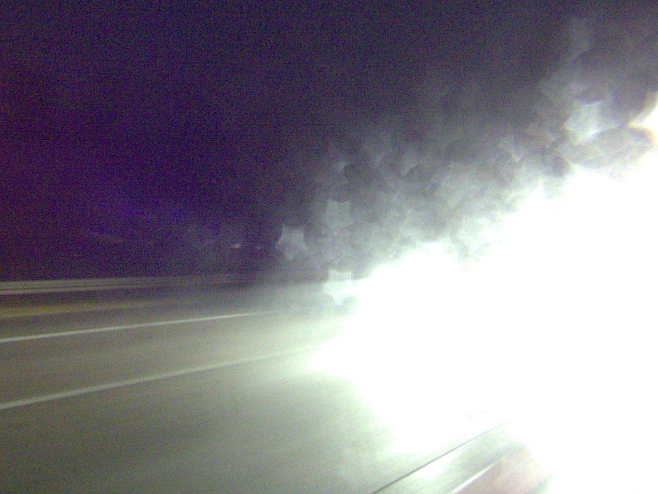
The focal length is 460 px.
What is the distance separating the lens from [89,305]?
1101 centimetres

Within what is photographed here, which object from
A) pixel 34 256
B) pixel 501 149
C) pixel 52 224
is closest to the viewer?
pixel 52 224

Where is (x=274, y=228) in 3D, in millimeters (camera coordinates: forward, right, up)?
(22525, -2733, 905)

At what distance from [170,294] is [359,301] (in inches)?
240

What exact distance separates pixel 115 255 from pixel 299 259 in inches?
371

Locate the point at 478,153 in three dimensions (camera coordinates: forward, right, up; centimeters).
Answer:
(4286, 1342, 814)

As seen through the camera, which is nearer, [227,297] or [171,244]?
[227,297]

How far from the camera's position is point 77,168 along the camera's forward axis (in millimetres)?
18749

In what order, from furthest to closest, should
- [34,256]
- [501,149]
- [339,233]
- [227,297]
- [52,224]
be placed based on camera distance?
[501,149] > [339,233] > [34,256] > [52,224] > [227,297]

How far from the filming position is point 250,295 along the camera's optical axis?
14630 mm

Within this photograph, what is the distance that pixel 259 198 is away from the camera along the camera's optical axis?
2460 cm

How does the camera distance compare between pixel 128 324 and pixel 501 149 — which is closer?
pixel 128 324

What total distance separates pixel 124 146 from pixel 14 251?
6463 millimetres

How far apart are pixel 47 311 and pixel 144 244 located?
28.5 feet

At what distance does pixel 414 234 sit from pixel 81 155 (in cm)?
2008

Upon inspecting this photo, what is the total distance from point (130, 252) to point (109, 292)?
316cm

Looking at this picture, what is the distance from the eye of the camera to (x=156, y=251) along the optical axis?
19038mm

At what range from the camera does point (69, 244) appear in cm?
1656

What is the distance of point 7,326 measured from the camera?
27.8ft

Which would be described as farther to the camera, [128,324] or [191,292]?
[191,292]

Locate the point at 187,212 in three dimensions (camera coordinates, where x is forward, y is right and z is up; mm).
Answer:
(22064, -7070, 1667)

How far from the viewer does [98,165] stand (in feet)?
60.3

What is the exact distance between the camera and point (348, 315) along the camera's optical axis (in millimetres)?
10592
